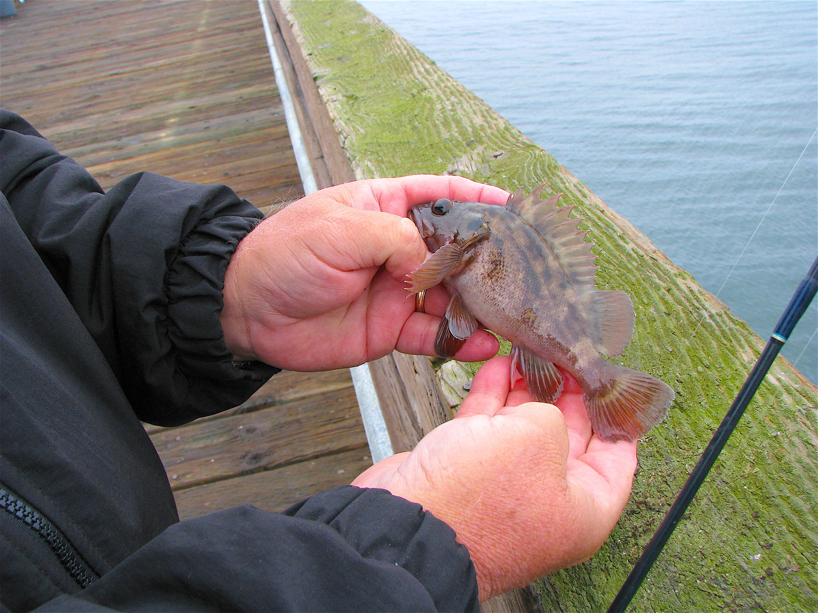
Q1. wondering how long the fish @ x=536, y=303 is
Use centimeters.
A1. 16.0

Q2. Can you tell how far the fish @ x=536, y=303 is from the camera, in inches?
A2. 13.1

